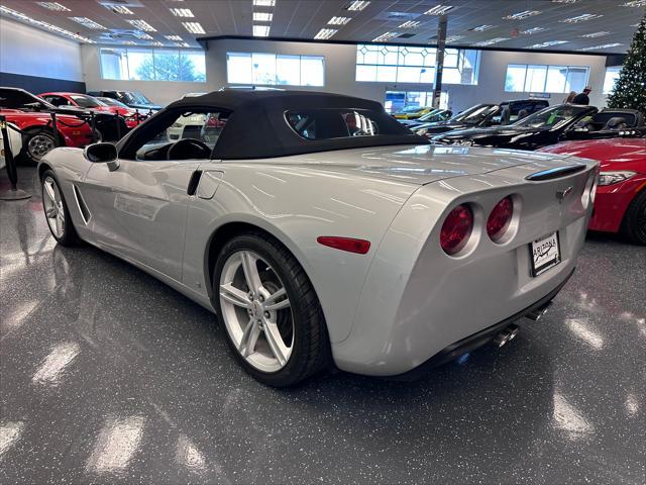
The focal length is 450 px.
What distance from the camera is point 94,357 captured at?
2.15 meters

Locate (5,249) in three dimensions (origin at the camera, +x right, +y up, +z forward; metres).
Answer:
(-2.67, -0.06, 3.75)

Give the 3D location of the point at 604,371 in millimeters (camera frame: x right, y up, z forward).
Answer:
(1329, -608, 2107)

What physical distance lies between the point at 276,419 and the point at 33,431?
895 millimetres

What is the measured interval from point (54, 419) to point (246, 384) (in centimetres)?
74

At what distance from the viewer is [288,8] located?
55.2 ft

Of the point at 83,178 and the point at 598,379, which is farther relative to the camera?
the point at 83,178

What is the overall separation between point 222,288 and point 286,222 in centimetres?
57

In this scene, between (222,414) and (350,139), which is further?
(350,139)

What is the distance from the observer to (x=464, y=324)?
1.51 meters

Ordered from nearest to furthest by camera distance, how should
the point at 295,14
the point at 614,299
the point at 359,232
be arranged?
1. the point at 359,232
2. the point at 614,299
3. the point at 295,14

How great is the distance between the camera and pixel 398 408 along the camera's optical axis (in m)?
1.82

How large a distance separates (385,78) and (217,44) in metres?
10.1

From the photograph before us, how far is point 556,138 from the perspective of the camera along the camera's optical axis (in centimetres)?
706

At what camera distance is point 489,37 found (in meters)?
22.8

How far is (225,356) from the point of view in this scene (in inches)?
86.0

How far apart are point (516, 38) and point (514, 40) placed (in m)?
0.82

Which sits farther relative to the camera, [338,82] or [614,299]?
[338,82]

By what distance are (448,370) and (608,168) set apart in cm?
293

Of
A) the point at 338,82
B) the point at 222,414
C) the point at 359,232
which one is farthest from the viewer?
the point at 338,82

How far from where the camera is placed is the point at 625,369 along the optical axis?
6.98ft

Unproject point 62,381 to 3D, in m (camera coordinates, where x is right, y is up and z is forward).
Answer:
(-1.14, -0.61, 1.96)

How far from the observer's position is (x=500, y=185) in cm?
147
